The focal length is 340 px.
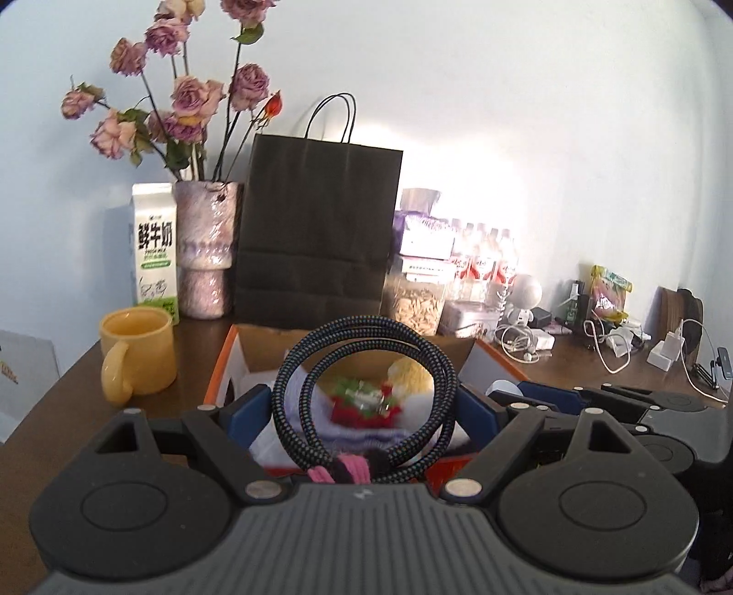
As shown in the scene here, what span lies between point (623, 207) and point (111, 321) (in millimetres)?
1201

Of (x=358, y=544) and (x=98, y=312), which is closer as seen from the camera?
(x=358, y=544)

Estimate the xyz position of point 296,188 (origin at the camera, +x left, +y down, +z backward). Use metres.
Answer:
(0.110, -0.192, -0.530)

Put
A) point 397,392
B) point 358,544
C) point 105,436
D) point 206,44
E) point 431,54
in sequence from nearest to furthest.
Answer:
1. point 358,544
2. point 105,436
3. point 397,392
4. point 206,44
5. point 431,54

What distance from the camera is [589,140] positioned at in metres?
0.686

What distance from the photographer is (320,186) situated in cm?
53.5

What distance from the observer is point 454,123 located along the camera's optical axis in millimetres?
628

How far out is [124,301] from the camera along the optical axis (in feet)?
2.051

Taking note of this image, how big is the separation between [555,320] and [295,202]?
2.303 ft

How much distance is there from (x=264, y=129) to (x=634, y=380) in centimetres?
90.1

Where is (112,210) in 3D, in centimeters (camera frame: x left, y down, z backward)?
(53.2, -20.2, -56.1)

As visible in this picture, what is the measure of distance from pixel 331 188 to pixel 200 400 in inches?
14.93

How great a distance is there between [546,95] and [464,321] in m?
0.600

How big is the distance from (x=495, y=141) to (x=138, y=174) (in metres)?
0.763

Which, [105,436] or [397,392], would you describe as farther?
[397,392]

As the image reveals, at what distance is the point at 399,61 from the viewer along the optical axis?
564 mm

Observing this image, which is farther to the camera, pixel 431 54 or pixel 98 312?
pixel 98 312

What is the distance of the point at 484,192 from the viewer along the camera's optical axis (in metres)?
0.688

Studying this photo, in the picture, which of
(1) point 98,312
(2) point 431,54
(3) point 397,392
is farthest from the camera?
(1) point 98,312

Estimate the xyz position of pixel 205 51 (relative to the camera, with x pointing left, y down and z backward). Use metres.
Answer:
(0.318, -0.511, -0.488)

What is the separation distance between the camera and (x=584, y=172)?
0.712 meters

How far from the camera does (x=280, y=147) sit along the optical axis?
1.667ft

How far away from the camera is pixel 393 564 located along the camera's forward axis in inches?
1.58
